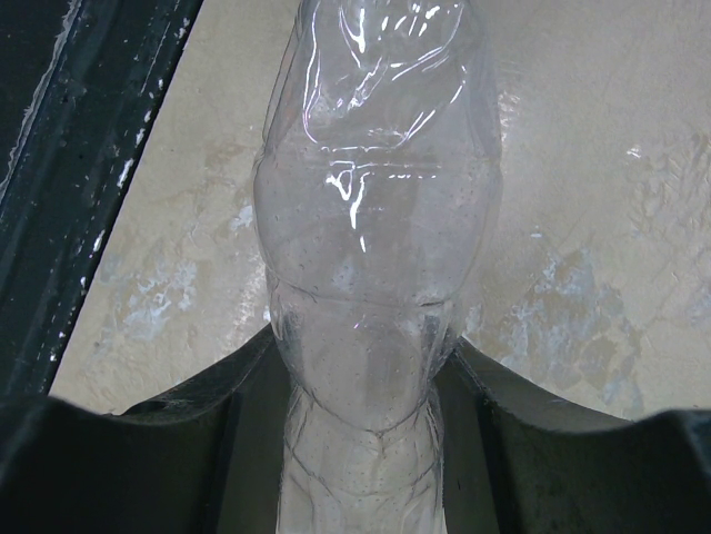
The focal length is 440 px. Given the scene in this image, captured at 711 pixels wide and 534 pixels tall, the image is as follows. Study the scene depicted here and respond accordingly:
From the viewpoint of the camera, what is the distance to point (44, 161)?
25.4 cm

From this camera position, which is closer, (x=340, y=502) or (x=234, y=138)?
(x=340, y=502)

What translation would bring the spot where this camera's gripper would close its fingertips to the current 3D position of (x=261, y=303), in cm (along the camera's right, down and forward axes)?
(-5.9, -0.1, 10.6)

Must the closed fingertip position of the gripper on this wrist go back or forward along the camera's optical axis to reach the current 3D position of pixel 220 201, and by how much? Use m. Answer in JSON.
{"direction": "forward", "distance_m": 0.108}

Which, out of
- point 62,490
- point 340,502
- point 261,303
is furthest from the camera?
point 261,303

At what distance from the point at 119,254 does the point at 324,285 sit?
21.4cm

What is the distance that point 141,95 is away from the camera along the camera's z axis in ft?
0.84

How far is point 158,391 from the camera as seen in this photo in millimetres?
254

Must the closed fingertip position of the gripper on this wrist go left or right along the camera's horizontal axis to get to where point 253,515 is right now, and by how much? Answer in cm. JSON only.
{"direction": "left", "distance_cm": 2.2}

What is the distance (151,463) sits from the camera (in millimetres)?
51

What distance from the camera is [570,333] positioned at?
0.25 m

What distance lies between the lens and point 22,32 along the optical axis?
0.25 m

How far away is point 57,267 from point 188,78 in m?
0.14

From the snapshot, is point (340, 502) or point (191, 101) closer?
point (340, 502)

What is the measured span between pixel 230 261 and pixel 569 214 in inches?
7.93

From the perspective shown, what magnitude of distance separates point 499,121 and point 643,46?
100mm

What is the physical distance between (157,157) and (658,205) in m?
0.30

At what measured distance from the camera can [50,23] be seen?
254mm

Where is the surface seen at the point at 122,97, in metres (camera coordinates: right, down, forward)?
(-0.143, -0.105, 0.256)

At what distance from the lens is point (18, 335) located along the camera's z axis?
25.2cm

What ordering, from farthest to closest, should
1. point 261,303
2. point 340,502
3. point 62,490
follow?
point 261,303 > point 340,502 > point 62,490

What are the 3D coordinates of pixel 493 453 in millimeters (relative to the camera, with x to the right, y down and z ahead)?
(21, 28, 69)

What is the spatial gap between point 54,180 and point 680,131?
372 millimetres

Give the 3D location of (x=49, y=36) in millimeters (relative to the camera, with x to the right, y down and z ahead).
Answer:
(-185, -139, 254)

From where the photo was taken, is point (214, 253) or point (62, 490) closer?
point (62, 490)

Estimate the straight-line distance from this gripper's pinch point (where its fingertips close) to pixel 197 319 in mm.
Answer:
144

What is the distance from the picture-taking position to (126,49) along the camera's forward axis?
0.26 meters
